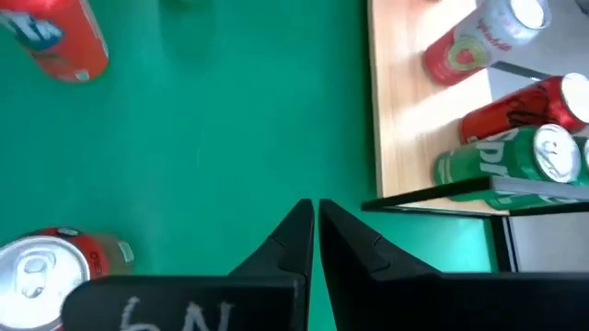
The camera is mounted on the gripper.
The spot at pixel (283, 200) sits 34.7 centimeters from the camera.
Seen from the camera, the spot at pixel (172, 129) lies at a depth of 32.7 centimeters.
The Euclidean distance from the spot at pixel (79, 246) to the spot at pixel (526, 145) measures 35.7 centimeters.
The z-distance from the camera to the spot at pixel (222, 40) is 37.1 centimeters.
